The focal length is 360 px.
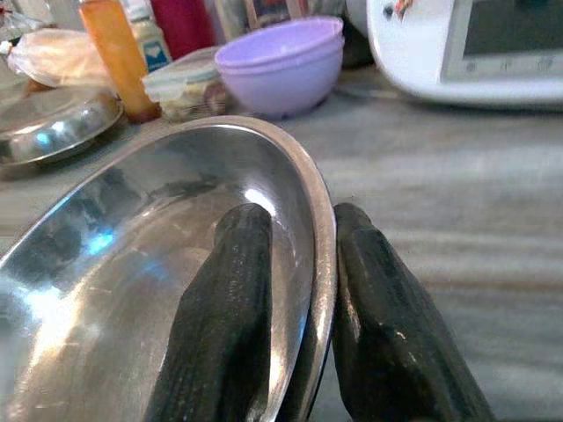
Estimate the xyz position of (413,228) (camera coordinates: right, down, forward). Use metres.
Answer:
(0.069, 0.011, 0.191)

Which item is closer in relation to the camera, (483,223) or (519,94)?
(483,223)

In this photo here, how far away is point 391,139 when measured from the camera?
0.280 m

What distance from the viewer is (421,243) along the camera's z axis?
0.591 ft

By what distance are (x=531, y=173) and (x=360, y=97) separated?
0.645ft

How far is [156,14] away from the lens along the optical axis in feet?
1.859

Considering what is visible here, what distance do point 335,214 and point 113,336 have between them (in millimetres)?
113

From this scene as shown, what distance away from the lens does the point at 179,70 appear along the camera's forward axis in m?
0.406

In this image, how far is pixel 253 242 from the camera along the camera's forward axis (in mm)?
75

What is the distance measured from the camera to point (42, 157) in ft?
1.227

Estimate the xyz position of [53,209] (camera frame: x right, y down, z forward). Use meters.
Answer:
(-0.105, 0.001, 0.164)

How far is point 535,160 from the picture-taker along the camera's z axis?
8.54 inches

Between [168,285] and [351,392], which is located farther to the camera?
[168,285]

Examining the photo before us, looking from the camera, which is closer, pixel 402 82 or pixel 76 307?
pixel 76 307

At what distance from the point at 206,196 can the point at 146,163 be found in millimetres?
31

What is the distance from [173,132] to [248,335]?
12.0 centimetres

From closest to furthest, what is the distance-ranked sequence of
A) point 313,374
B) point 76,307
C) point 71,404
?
point 313,374, point 71,404, point 76,307

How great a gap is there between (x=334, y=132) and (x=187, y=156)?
0.180m

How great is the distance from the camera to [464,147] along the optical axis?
0.247 metres

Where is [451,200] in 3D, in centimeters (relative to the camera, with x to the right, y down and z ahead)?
(9.6, -0.4, 20.3)

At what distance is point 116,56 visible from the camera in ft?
1.406

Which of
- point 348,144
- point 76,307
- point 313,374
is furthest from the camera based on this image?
point 348,144

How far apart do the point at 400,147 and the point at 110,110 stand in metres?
0.352
